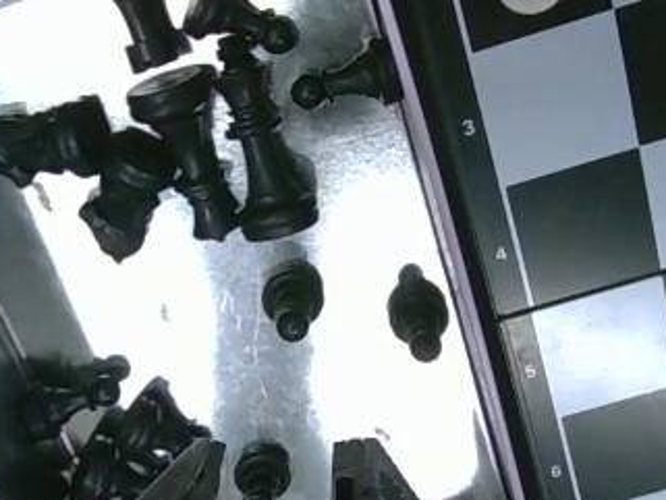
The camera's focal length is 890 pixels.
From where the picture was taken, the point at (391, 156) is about 21.8cm away.
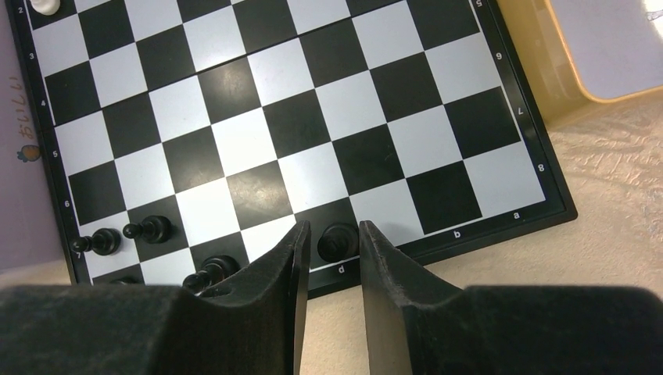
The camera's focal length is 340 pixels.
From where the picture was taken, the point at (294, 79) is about 19.0cm away.
